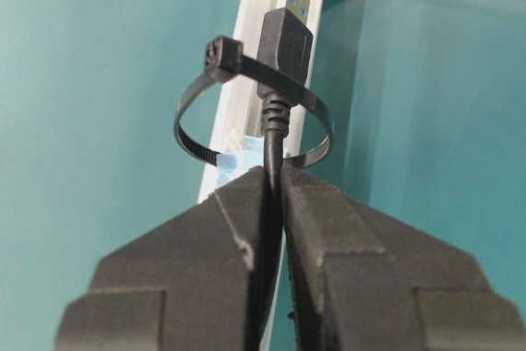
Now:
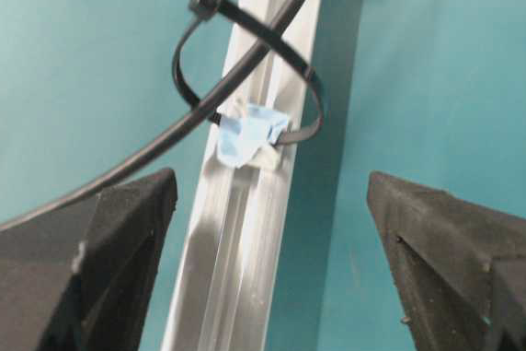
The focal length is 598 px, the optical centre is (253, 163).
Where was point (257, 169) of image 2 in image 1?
hidden
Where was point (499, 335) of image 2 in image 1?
on the gripper
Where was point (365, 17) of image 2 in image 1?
[365, 39]
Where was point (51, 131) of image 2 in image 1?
[44, 160]
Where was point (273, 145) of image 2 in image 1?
hidden
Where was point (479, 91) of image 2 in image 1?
[481, 115]
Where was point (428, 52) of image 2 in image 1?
[429, 75]
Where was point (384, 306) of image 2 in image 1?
hidden
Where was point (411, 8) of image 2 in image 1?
[411, 29]
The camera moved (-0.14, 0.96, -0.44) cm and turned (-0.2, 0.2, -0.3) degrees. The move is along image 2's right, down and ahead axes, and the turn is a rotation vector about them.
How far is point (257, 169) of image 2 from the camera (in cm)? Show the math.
In image 1: hidden, so can't triangulate
Depth by eye ≈ 19.8 cm
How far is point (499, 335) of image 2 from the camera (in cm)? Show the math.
In image 1: it moves with the camera, so can't triangulate
Depth by eye ≈ 9.2 cm
